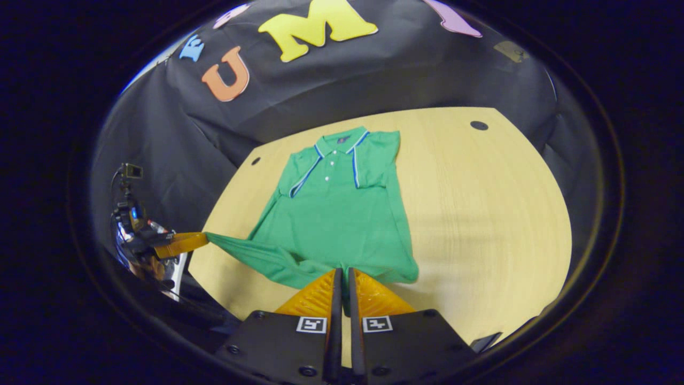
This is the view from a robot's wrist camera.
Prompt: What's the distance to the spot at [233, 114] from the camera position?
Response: 610 millimetres.

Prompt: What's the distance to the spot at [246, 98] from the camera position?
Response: 542 millimetres.

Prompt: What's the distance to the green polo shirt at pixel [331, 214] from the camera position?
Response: 340 millimetres.

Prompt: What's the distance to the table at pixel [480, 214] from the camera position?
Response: 217 millimetres.

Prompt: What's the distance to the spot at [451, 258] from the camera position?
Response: 200 millimetres.

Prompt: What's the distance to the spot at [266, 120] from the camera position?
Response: 644 millimetres.

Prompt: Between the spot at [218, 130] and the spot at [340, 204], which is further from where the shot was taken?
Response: The spot at [218, 130].

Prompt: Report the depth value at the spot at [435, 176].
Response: 304 millimetres.

